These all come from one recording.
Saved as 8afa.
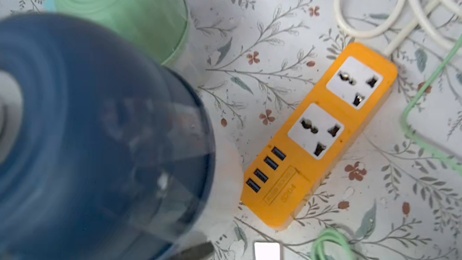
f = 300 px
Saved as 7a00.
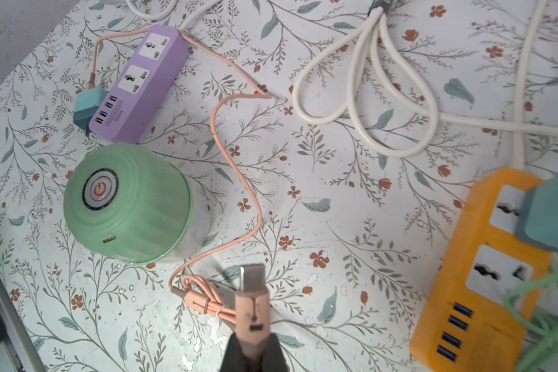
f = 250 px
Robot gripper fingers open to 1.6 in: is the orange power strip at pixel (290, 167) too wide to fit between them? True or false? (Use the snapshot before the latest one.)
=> true
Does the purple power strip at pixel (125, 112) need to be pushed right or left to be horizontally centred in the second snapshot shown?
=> right
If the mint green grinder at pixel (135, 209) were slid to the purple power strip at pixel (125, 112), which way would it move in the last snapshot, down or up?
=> up
